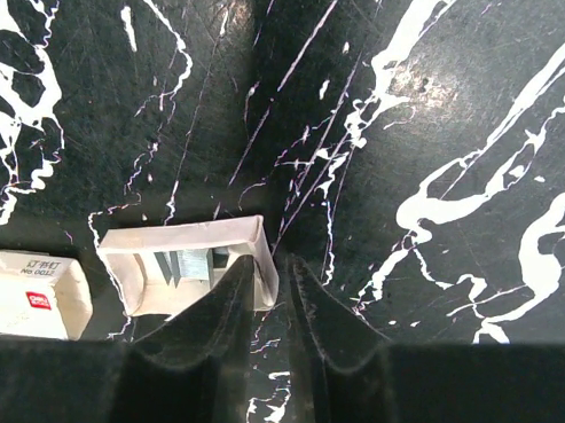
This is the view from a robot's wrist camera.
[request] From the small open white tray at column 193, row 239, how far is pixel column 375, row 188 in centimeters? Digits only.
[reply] 5.8
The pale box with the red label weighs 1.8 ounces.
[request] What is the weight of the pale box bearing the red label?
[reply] 1.8 ounces
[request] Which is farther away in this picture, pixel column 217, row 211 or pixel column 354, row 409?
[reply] pixel column 217, row 211
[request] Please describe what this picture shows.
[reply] A dark gripper is positioned at a small, open, pale box with greyish contents, beside another pale box with a red label, on a black surface with white marble-like veins.
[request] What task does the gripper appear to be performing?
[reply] Grasping or handling a small open box
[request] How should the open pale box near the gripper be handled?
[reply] Grip it gently by one wall so that its thin sides are not crushed.
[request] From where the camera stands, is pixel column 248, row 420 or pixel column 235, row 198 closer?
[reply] pixel column 235, row 198
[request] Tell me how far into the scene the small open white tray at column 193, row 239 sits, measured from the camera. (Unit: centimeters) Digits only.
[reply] 14.1
